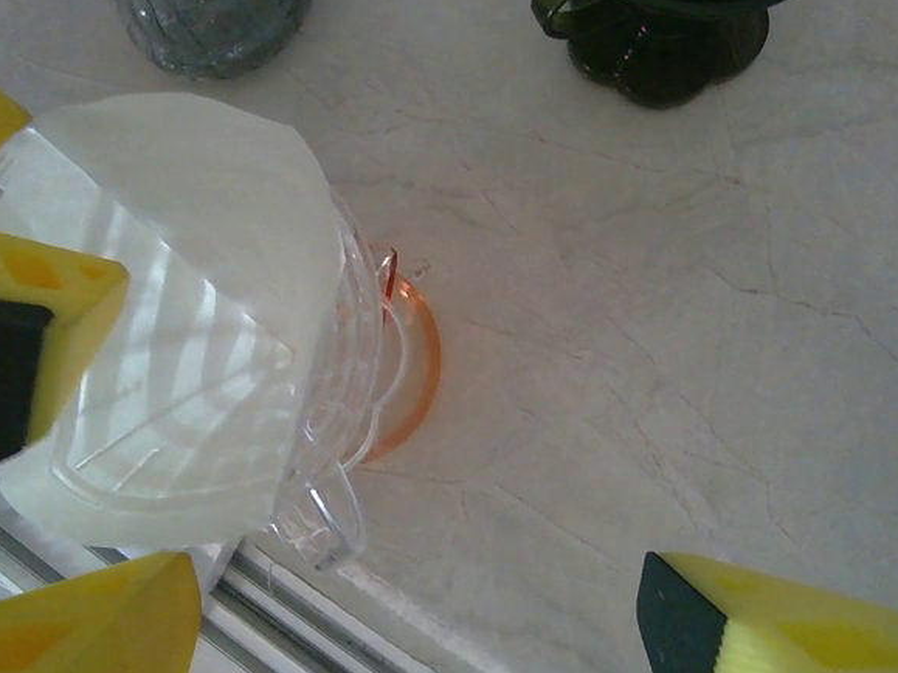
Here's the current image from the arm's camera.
**Question:** Which side of the photo, top or bottom, should a crop start from so that the filter at (186, 213) disappears before the dripper at (328, 500)?
**Answer:** top

**Question:** If the filter at (186, 213) and the dripper at (328, 500) swapped places, which one would move rightward in the picture, the dripper at (328, 500) or the filter at (186, 213)?
**Answer:** the filter

**Question:** Which vertical rule-of-thirds line is the filter at (186, 213) nearer to: left or right?
**Answer:** left

**Question:** Ranked by vertical place in the image, with rank 1 nearest the top edge, which of the filter at (186, 213) or the dripper at (328, 500) has the lower-numbered rank?
**Answer:** the filter

